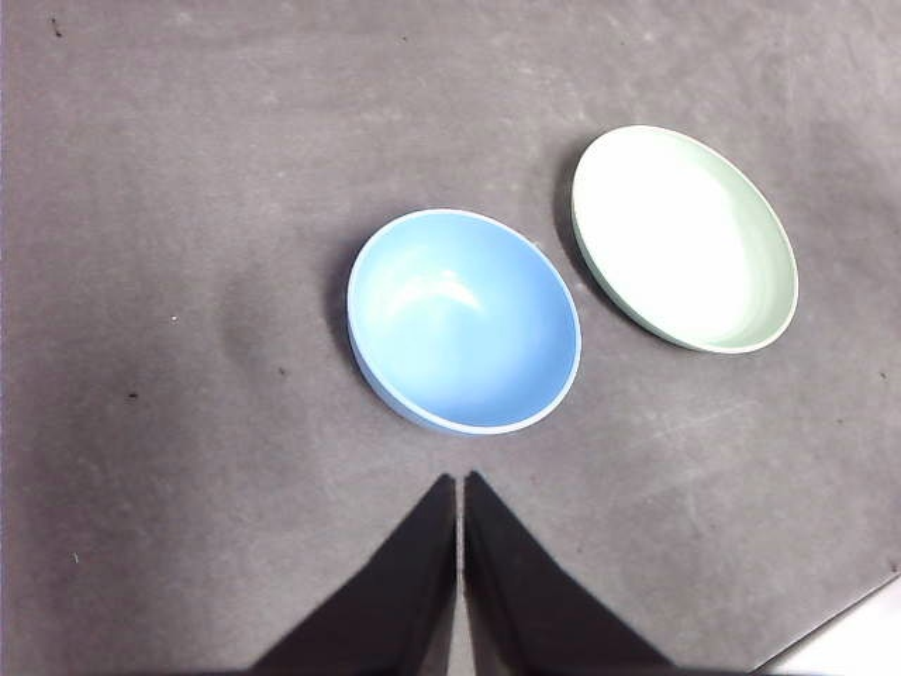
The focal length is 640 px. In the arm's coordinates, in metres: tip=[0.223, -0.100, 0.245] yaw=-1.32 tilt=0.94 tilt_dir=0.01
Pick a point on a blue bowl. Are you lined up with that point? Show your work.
Blue bowl: pixel (462, 320)
Where the gripper would land if lowered straight down: (319, 632)
Error right in the picture: about 0.066 m
Error up in the picture: about 0.177 m
Picture right, in the arm's axes = (cos(yaw), sin(yaw)) = (cos(-1.32), sin(-1.32)) = (0.248, -0.969)
Picture up, in the arm's axes = (-sin(yaw), cos(yaw)) = (0.969, 0.248)
Move = error right * picture right + error up * picture up = 0.066 * (0.248, -0.969) + 0.177 * (0.969, 0.248) = (0.188, -0.020) m
Goal = tip + move = (0.223, -0.100) + (0.188, -0.020) = (0.411, -0.120) m
Distance to move = sqrt(0.188^2 + (-0.020)^2) = 0.189 m
Lined up (within 0.02 m)? 0.189 >= 0.02, so no
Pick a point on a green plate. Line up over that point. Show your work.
Green plate: pixel (683, 237)
Where the gripper would land if lowered straight down: (319, 632)
Error right in the picture: about 0.256 m
Error up in the picture: about 0.297 m
Picture right, in the arm's axes = (cos(yaw), sin(yaw)) = (cos(-1.32), sin(-1.32)) = (0.248, -0.969)
Picture up, in the arm's axes = (-sin(yaw), cos(yaw)) = (0.969, 0.248)
Move = error right * picture right + error up * picture up = 0.256 * (0.248, -0.969) + 0.297 * (0.969, 0.248) = (0.351, -0.174) m
Goal = tip + move = (0.223, -0.100) + (0.351, -0.174) = (0.574, -0.274) m
Distance to move = sqrt(0.351^2 + (-0.174)^2) = 0.392 m
Lined up to begin with (within 0.02 m)? 0.392 >= 0.02, so no
